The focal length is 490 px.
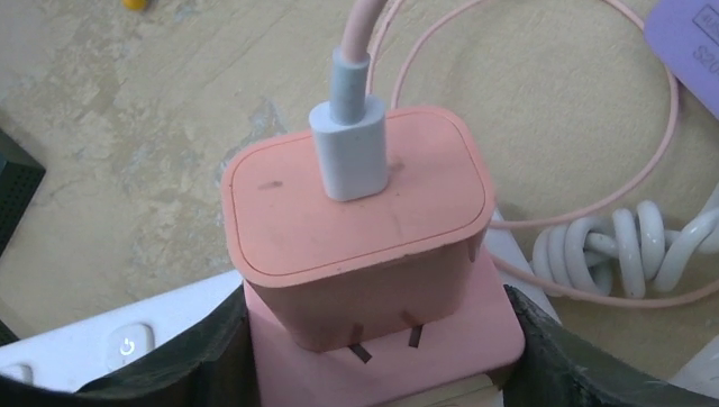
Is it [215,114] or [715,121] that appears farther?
[215,114]

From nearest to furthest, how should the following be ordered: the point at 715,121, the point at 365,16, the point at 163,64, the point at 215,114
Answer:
1. the point at 365,16
2. the point at 715,121
3. the point at 215,114
4. the point at 163,64

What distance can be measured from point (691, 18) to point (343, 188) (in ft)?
0.557

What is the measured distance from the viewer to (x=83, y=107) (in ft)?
1.168

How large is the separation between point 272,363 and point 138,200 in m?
0.251

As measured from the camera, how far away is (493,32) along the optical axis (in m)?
0.232

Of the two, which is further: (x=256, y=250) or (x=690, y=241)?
(x=690, y=241)

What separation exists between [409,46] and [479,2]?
0.040 m

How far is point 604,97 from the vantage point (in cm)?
20.3

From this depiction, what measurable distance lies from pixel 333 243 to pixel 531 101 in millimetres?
171

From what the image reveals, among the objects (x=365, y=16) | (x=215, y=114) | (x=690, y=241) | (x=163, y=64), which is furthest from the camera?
(x=163, y=64)

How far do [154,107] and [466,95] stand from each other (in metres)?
0.205

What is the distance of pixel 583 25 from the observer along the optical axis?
213 mm

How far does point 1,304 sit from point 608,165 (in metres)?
0.397

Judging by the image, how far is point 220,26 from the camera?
31.2 cm

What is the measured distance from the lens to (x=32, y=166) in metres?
0.352

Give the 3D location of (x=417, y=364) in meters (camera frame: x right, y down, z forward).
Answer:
(0.012, 0.033, 0.098)

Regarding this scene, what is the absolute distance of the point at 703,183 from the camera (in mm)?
181

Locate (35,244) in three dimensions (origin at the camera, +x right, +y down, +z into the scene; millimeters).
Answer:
(-223, 28, 352)

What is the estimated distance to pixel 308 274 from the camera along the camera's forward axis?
75 millimetres

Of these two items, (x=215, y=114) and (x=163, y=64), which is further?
(x=163, y=64)

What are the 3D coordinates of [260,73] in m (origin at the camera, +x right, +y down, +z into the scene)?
(-0.057, -0.075, 0.291)

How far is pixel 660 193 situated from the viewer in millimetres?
187
